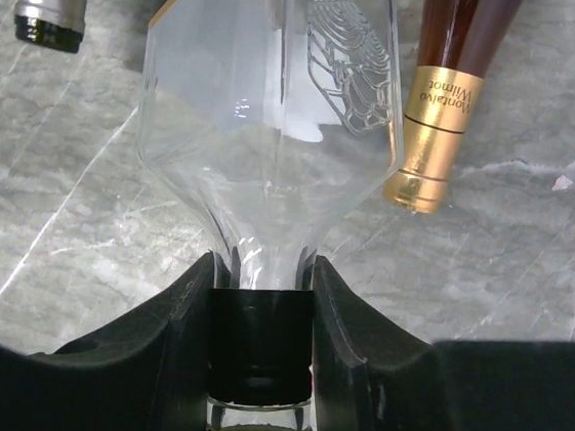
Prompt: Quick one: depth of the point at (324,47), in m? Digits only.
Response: 0.124

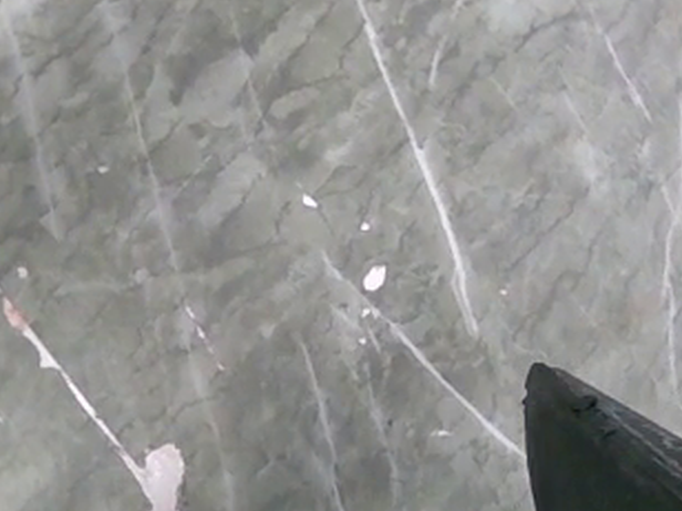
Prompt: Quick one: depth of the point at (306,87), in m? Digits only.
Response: 0.285

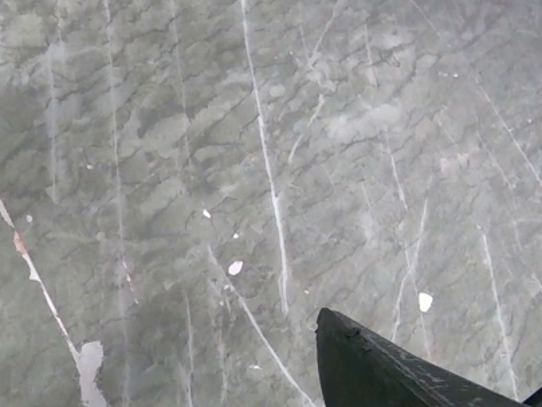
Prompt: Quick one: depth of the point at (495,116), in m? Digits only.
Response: 0.376

